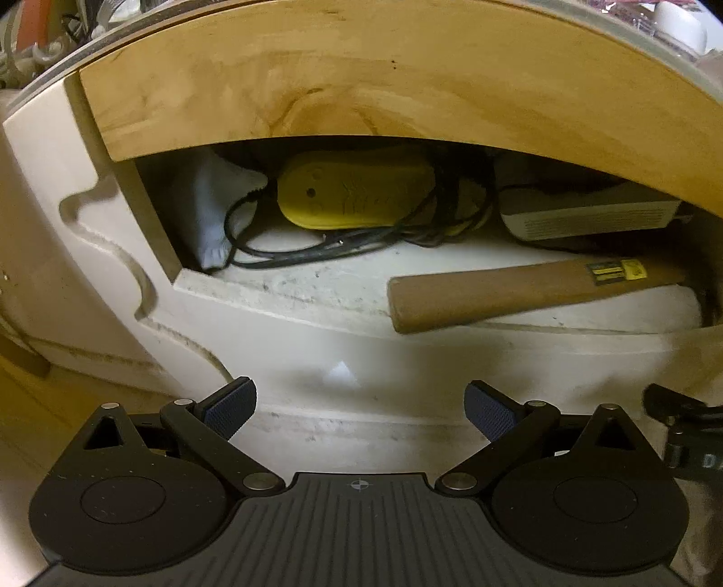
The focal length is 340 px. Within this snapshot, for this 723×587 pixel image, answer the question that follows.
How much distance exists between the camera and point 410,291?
180mm

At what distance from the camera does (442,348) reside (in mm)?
188

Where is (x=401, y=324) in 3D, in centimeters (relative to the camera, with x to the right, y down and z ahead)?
(2.2, 1.1, 17.5)

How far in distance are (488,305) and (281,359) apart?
0.446 feet

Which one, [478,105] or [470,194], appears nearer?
[478,105]

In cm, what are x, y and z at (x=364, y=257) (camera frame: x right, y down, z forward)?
(0.4, -3.2, 22.8)

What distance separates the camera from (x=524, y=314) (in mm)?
194

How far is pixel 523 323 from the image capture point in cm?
19.2

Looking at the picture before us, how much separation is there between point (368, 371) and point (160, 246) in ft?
0.493

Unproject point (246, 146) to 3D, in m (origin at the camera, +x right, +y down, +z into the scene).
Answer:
(-0.071, -0.100, 0.188)

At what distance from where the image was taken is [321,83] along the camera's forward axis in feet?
0.275

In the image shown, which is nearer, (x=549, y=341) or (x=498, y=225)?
(x=549, y=341)

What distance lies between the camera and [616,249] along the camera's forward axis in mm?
212

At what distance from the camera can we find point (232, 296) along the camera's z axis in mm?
181

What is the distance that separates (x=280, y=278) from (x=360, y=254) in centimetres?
5.7

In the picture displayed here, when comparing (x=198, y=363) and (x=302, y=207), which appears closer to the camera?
(x=302, y=207)

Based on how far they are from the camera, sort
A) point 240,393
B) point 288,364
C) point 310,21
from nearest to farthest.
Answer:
1. point 310,21
2. point 240,393
3. point 288,364

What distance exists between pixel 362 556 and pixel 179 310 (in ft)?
0.631

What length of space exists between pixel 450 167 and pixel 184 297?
18.1 cm

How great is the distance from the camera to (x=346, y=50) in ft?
0.245

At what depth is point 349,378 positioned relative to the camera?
23.2cm

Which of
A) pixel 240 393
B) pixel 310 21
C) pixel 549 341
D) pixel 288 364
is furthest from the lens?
pixel 288 364

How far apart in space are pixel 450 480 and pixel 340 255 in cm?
18.4
